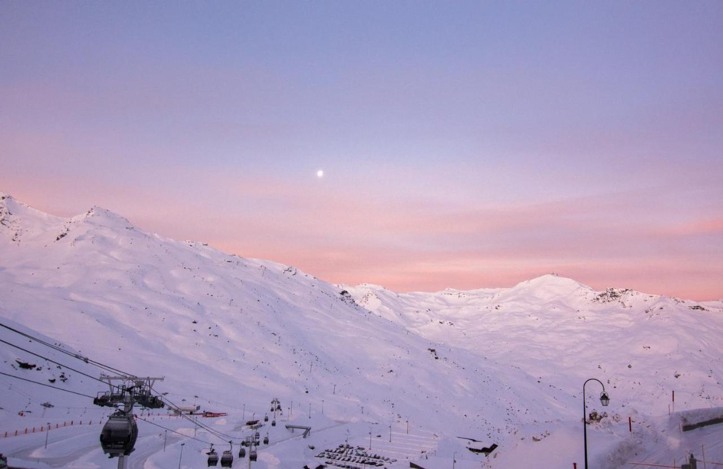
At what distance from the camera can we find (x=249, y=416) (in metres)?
71.0

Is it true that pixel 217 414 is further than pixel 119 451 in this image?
Yes

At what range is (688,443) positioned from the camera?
3416 cm

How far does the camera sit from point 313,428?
71.9 m

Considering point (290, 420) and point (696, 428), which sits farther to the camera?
point (290, 420)

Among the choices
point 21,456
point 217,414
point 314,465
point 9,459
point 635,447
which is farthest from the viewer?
point 217,414

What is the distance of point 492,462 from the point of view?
1427 inches

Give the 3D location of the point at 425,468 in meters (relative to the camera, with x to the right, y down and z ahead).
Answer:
(7.25, 26.47, 54.03)

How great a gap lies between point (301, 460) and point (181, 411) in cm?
2019

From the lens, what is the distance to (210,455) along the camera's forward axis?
152 ft

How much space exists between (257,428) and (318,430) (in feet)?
34.2

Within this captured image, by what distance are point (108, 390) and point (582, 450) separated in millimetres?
65505

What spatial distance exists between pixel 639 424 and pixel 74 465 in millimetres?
45103

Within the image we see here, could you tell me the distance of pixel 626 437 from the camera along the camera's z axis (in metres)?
33.8

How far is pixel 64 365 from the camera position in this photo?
233 feet

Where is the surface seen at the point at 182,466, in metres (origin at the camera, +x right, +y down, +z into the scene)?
(-17.20, 22.31, 45.97)

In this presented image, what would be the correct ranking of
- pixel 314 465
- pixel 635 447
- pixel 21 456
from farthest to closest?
pixel 314 465
pixel 21 456
pixel 635 447

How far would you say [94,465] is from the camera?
40125 mm

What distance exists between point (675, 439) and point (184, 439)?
153 feet

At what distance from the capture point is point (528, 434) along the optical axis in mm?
37875

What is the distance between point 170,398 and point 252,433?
17488 millimetres

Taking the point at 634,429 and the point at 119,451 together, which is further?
the point at 634,429

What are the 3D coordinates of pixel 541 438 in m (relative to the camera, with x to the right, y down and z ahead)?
(13.64, 15.43, 36.22)
